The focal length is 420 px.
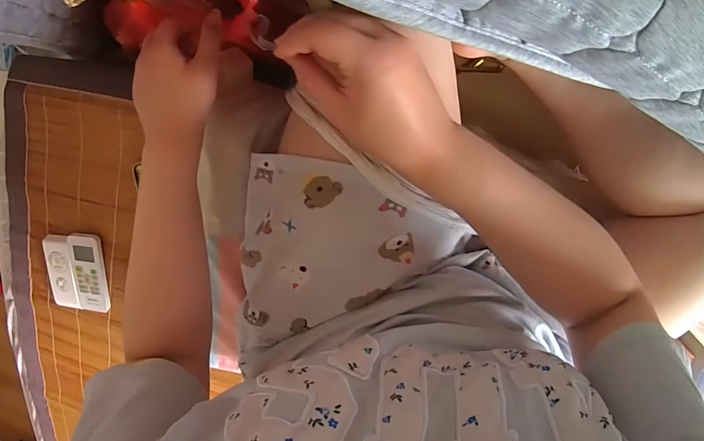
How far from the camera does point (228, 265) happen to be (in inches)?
18.91

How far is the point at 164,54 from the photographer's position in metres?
0.318

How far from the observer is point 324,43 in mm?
233

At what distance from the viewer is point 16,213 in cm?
49.0

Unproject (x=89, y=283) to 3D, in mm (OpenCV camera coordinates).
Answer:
(-387, 95, 529)

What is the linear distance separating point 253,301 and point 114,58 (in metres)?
0.394

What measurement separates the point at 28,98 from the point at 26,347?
0.490 metres

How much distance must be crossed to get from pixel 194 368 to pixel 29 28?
431mm

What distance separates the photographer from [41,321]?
0.569 metres

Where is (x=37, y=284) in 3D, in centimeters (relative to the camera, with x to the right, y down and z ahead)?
(-51.1, 10.8, 53.6)

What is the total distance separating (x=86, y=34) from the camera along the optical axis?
0.431 meters

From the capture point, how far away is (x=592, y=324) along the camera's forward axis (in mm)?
309

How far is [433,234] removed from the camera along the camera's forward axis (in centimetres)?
39.7

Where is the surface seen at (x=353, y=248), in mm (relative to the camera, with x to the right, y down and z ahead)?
(2, 25, 376)

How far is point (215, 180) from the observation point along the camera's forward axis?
0.437 m
